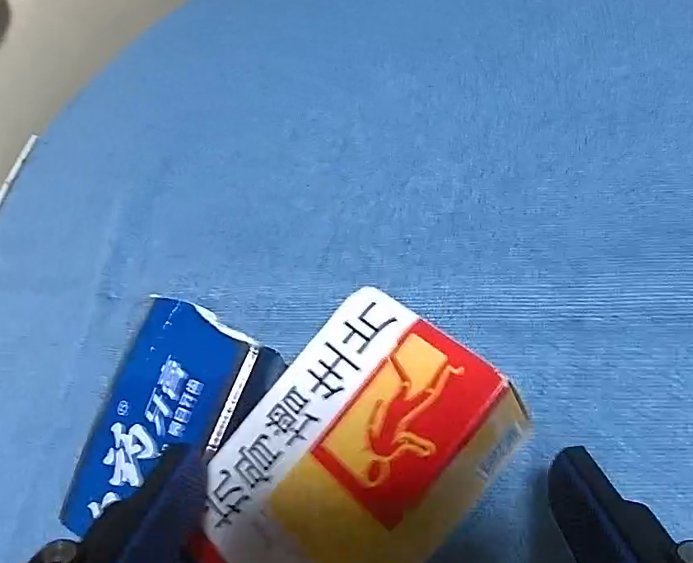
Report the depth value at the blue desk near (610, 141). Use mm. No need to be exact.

170 millimetres.

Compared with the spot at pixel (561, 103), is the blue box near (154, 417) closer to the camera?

Yes.

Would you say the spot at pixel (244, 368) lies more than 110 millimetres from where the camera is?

Yes.

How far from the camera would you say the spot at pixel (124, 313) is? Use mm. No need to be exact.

238 millimetres.

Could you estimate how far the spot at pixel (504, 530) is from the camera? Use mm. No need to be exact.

122 millimetres.

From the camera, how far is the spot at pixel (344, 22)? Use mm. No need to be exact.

293 millimetres.

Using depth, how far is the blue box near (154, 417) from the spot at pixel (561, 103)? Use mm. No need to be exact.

194 millimetres.

